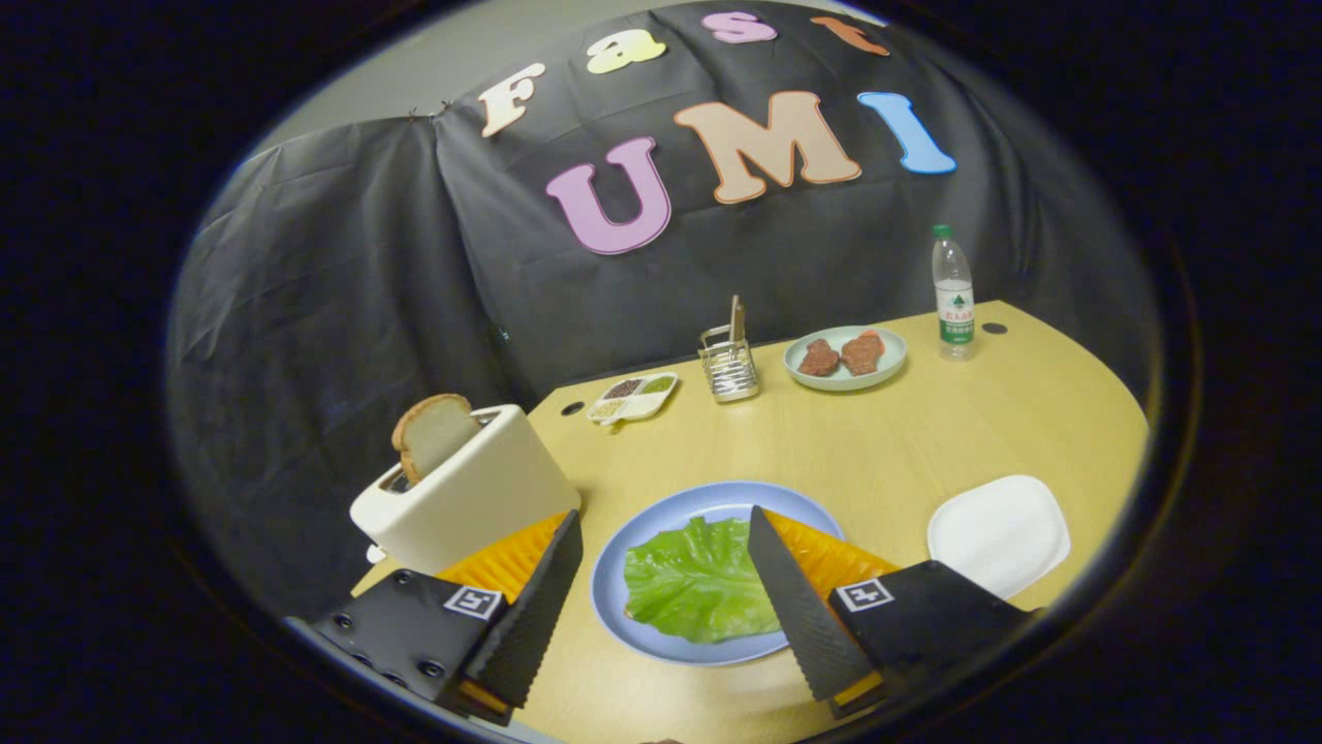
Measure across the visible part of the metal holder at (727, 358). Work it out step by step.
Real span: about 8.0 cm
Edge pixels: (699, 354), (748, 345)
Span in the image = sqrt((748 - 699)^2 + (354 - 345)^2) = 50 px
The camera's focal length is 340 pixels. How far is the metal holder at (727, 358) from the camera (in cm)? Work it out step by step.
Depth = focal length * real span / span in the image = 340 * 8.0 / 50 = 54.4 cm
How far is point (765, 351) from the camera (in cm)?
66.8
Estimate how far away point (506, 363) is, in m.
0.95
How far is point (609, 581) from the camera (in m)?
0.24
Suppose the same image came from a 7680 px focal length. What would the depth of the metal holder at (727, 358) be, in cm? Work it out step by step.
Depth = focal length * real span / span in the image = 7680 * 8.0 / 50 = 1228.8 cm
